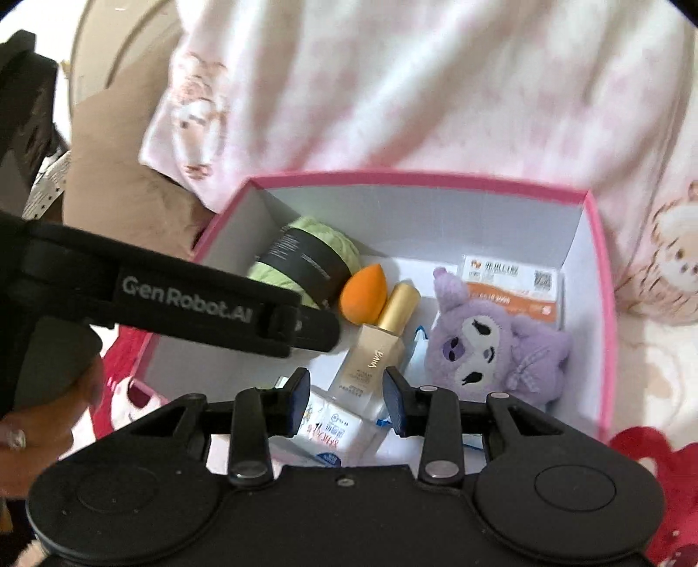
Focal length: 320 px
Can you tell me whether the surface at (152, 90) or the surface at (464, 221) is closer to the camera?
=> the surface at (464, 221)
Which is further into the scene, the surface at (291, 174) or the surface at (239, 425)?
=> the surface at (291, 174)
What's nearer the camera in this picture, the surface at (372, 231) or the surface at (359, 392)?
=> the surface at (359, 392)
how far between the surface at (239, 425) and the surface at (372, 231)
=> 237 millimeters
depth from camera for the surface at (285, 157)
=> 270 millimeters
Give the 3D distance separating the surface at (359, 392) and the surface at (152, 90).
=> 437 millimeters
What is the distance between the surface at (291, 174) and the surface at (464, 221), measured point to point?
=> 145 millimeters
